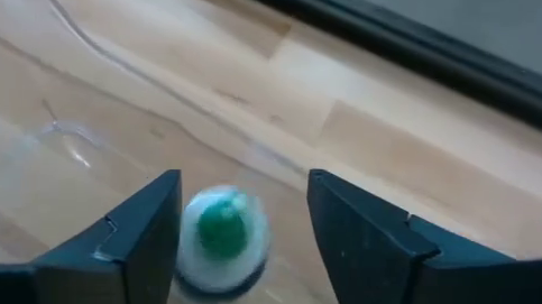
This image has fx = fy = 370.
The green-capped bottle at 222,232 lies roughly 0.6 inches from the fingertips.
